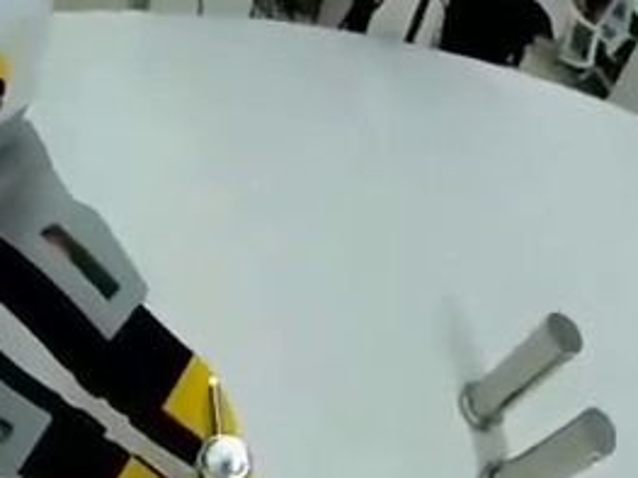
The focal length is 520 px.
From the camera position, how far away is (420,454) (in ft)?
0.658

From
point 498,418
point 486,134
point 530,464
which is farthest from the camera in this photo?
point 486,134

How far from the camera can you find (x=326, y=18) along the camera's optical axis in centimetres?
212.2

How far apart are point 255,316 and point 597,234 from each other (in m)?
0.300

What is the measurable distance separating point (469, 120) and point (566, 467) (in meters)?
0.320

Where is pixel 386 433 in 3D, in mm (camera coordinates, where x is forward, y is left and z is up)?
(203, -31, -79)

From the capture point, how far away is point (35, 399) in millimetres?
103

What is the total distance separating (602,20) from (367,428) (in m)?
2.644

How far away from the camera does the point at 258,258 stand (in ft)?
0.808

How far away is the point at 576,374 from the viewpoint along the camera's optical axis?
0.860 feet

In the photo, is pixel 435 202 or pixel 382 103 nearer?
pixel 435 202

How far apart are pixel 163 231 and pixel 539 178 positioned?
307 millimetres

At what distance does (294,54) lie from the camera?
412mm

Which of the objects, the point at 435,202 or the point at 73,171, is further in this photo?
the point at 435,202

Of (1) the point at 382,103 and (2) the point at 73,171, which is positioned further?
(1) the point at 382,103

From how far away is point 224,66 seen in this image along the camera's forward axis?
36.7 centimetres

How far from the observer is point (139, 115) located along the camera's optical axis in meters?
0.298

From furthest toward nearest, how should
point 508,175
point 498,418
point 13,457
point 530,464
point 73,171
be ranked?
point 508,175 > point 73,171 > point 498,418 > point 530,464 > point 13,457

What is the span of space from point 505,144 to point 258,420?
1.080 ft

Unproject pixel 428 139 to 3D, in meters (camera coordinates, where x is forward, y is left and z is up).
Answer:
(0.376, -0.084, 0.074)

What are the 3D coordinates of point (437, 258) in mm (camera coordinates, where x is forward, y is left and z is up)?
(287, -68, -10)

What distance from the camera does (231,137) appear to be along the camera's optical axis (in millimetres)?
307

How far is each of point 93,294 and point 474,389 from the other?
0.568 feet
